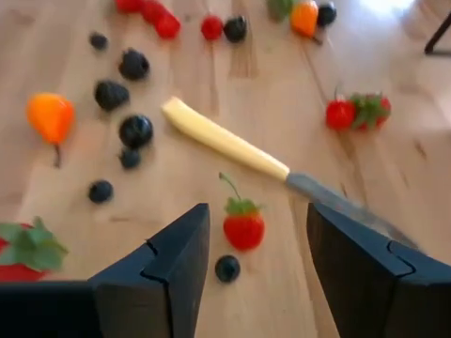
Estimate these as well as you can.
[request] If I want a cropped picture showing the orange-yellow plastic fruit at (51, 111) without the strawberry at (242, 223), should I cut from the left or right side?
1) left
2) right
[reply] 2) right
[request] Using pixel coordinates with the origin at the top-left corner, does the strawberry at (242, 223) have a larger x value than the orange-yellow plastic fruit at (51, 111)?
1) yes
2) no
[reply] 1) yes
